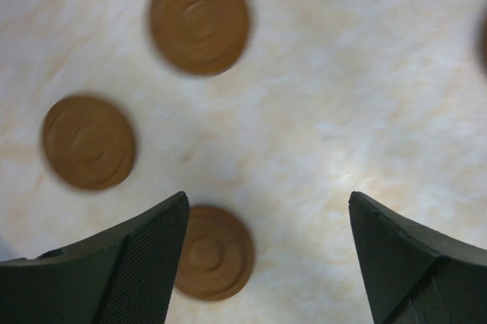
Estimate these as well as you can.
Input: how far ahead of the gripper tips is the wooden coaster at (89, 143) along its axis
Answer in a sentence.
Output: Along the gripper's pointing direction, the wooden coaster at (89, 143) lies ahead of the fingertips by 13.9 cm.
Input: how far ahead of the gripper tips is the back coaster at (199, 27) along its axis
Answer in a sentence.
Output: Along the gripper's pointing direction, the back coaster at (199, 27) lies ahead of the fingertips by 21.3 cm.
